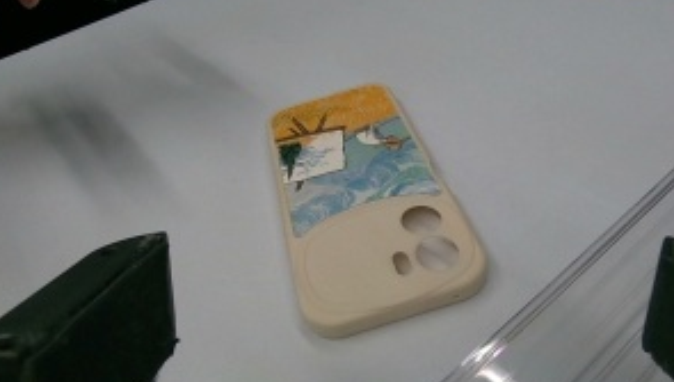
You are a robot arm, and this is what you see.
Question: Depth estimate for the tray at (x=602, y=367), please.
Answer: Roughly 170 mm.

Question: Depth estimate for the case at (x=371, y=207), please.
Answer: Roughly 238 mm.

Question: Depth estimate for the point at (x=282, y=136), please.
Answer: Roughly 296 mm.

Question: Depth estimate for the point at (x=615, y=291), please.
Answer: Roughly 191 mm.

